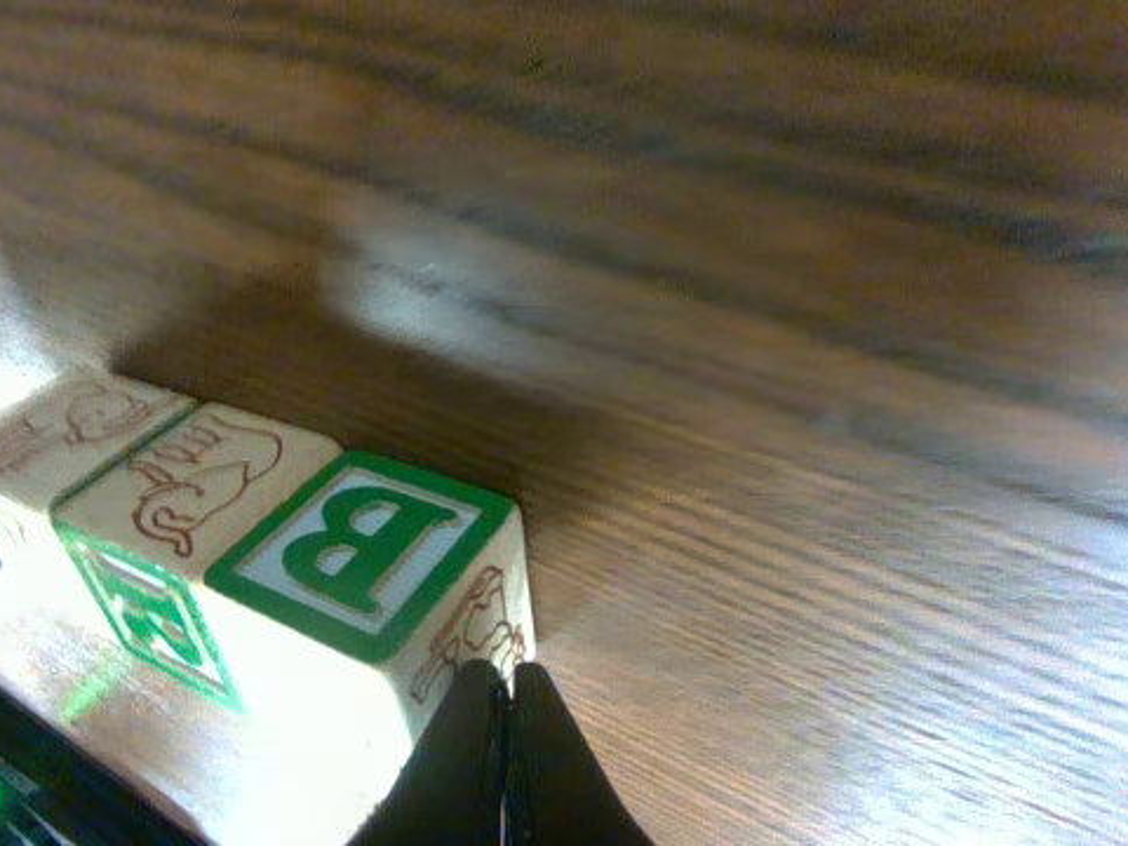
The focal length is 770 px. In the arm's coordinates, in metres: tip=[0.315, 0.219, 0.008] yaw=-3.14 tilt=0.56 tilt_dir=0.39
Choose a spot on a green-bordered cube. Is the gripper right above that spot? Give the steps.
Green-bordered cube: at (163, 513)
Where the gripper would land: (561, 603)
Error right in the image ≈ -0.050 m
Error up in the image ≈ 0.012 m
Image right, in the arm's axes = (cos(yaw), sin(yaw)) = (cos(-3.14), sin(-3.14)) = (-1.000, -0.002)
Image up, in the arm's axes = (-sin(yaw), cos(yaw)) = (0.002, -1.000)
Move = error right × image right + error up × image up = -0.050 × (-1.000, -0.002) + 0.012 × (0.002, -1.000) = (0.050, -0.012) m
New position = tip + move = (0.315, 0.219) + (0.050, -0.012) = (0.365, 0.207) m
Distance to move = √(0.050² + (-0.012)²) = 0.051 m
Lined up (within 0.02 m)? 0.051 ≥ 0.02, so no
